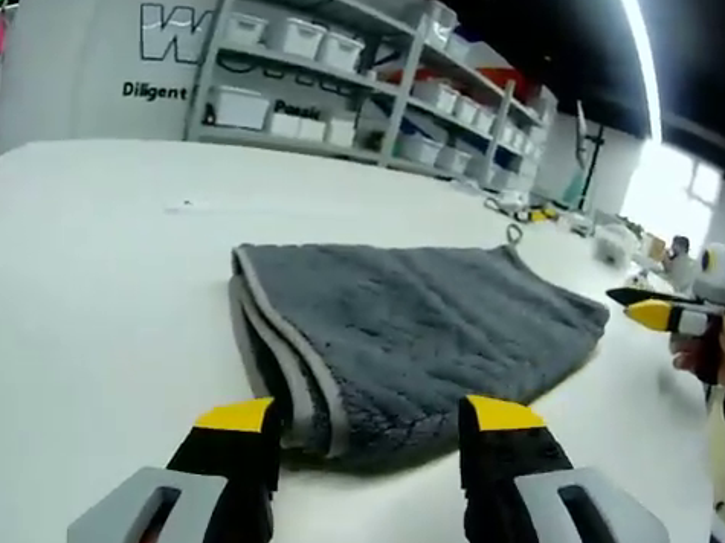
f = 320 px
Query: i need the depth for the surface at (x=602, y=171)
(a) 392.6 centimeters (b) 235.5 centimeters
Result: a
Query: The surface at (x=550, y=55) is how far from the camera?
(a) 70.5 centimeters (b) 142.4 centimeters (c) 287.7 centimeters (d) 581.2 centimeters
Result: c
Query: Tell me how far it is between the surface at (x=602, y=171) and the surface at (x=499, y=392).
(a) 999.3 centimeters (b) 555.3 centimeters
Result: b
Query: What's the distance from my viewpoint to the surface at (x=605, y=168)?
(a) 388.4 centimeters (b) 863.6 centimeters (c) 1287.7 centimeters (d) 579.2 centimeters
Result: a
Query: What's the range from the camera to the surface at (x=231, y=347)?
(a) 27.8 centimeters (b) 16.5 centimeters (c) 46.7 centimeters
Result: b
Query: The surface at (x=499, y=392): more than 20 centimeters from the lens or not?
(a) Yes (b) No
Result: b
